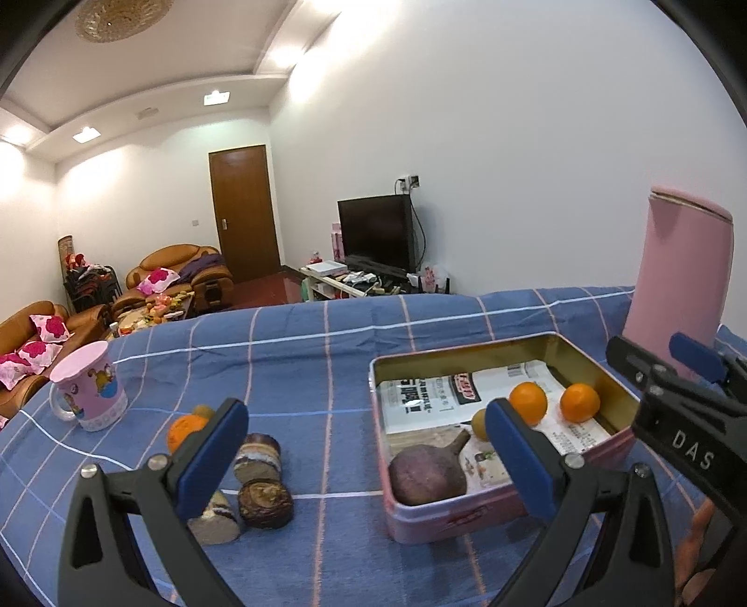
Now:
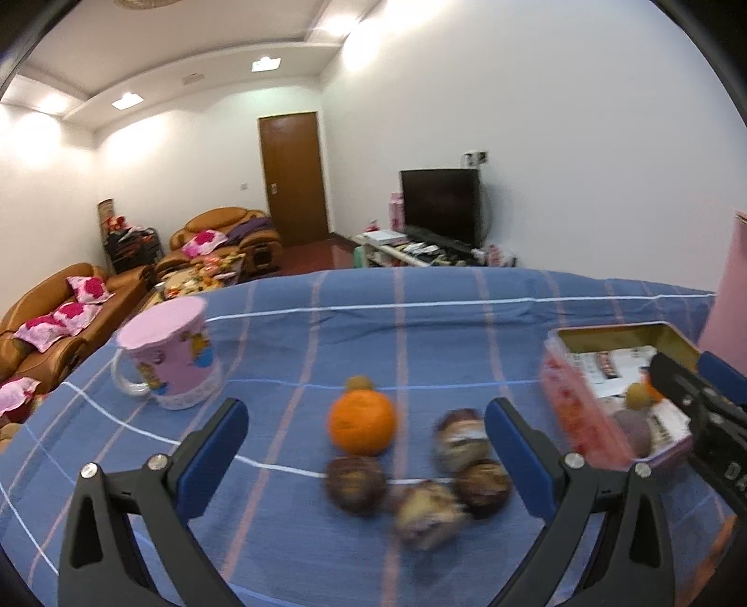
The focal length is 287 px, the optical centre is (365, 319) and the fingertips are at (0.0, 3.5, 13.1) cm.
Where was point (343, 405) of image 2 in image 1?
[174, 426]
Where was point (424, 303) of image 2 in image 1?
[272, 340]
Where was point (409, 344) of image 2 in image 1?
[255, 377]
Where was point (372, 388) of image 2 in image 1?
[211, 415]
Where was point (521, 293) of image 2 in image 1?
[365, 322]
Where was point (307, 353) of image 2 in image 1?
[184, 386]
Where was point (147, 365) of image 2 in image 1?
[69, 395]
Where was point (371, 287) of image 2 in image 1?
[232, 328]
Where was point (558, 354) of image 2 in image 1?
[371, 384]
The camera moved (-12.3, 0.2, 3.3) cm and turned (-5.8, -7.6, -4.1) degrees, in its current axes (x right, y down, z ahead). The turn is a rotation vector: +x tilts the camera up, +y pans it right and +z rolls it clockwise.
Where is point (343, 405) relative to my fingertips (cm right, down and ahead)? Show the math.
Same point in image 1: (174, 426)
Lens distortion: too large to triangulate
Depth by eye ~ 18.1 cm
Right of the camera ~ -1.4 cm
Down from the camera ~ 5.7 cm
From the fingertips = (right, down, depth) - fingertips = (-1.4, 5.7, 18.1) - (0.0, 3.5, 13.1) = (-1.4, 2.2, 5.0) cm
Is that point where the fingertips would close? no
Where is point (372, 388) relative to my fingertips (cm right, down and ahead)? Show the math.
Same point in image 1: (211, 415)
Lens distortion: too large to triangulate
Depth by eye ~ 22.2 cm
Right of the camera ~ 0.6 cm
Down from the camera ~ 5.5 cm
From the fingertips = (right, down, depth) - fingertips = (0.6, 5.5, 22.2) - (0.0, 3.5, 13.1) = (0.6, 2.0, 9.1) cm
Is that point where the fingertips would close? no
